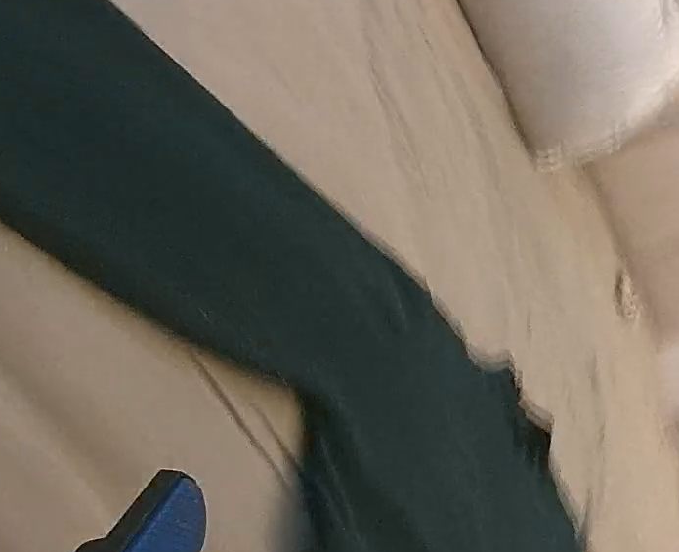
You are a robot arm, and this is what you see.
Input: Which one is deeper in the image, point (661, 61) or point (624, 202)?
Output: Point (624, 202)
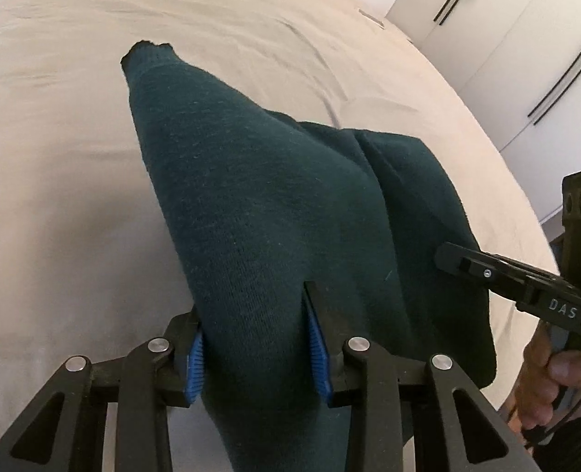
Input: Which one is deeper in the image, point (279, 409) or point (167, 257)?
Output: Point (167, 257)
